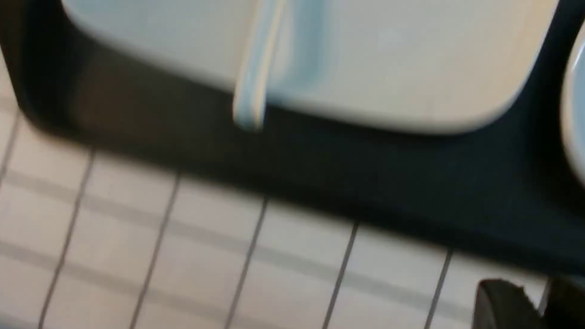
Along the viewing direction, how far away is the point at <254, 118>, in inches?
I'd estimate 11.0 inches.
What's the depth to the point at <573, 41>, in inches?
It's roughly 10.4 inches from the lens.
The point at <171, 30> to the point at <225, 26>, how far, in inches?
Somewhere around 1.1 inches.
What is the depth value of the point at <407, 89>, in inches?
Depth: 10.8 inches.
At what distance from the camera does the point at <225, 26> appear, in inches?
About 11.5 inches.
If I'm looking through this camera, how far away is the point at <171, 30>, in inches?
It's roughly 11.6 inches from the lens.
Is the point at <208, 57> nearer than 19 inches to the camera or not? (yes/no)
yes
How far are the point at <573, 41> and the point at <254, 118> from each other, in inches?
They're about 6.5 inches apart.
